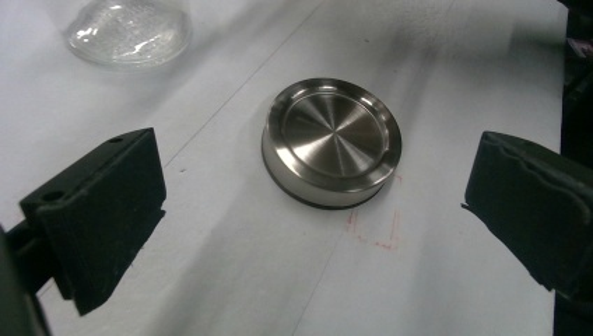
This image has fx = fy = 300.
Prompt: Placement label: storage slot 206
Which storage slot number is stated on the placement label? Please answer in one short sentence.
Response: The label states storage slot 206.

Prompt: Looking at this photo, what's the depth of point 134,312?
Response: Close to 118 mm.

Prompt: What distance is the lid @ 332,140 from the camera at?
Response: Approximately 154 mm.

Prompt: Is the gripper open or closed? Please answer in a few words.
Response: The gripper is open.

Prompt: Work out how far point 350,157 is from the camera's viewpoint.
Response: The camera is 151 mm from point 350,157.

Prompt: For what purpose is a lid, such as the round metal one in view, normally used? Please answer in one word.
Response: Covering

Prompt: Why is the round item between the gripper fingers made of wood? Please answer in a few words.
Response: It is metal, not wood.

